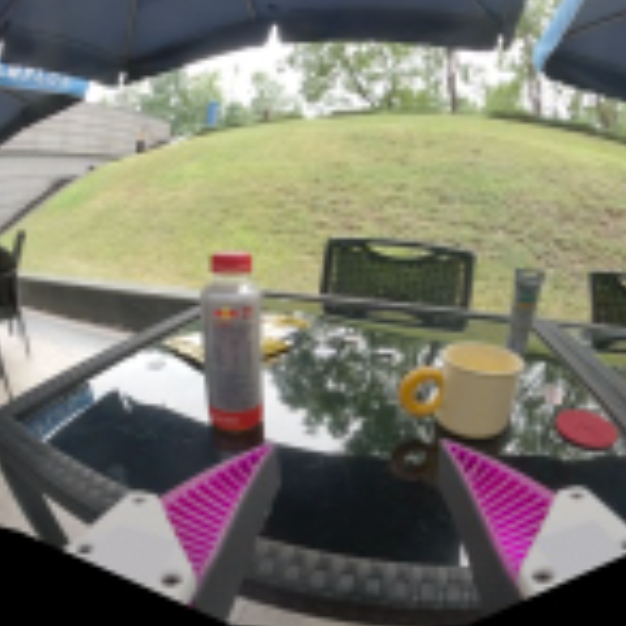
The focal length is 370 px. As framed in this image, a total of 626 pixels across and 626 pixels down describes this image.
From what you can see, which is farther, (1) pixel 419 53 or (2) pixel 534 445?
(1) pixel 419 53

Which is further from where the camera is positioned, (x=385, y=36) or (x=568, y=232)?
(x=568, y=232)

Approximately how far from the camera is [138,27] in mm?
1575

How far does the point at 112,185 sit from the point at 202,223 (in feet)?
7.58

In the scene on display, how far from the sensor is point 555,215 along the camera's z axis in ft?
10.70

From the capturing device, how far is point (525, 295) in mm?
503

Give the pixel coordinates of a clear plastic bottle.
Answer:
[236,342]

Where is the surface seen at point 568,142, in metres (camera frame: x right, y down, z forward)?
(3.547, -2.411, 3.918)

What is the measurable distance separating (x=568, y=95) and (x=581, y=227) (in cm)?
216.6

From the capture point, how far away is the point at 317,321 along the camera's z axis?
0.76 meters

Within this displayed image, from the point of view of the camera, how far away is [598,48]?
109.6cm

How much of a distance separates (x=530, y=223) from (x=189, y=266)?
3.46m

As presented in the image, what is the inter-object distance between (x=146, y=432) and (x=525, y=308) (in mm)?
543

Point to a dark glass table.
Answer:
[364, 508]

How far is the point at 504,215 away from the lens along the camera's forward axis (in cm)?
335.9

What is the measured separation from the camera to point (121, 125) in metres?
5.19

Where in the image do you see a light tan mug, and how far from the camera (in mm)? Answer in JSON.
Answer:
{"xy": [479, 389], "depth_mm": 335}

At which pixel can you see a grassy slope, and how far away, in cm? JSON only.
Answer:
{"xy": [385, 185], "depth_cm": 384.9}

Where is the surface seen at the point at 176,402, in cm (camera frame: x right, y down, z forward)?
(-16.5, 10.7, 41.9)

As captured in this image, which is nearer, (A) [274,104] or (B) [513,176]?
(B) [513,176]

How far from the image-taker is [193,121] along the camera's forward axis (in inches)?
190.38
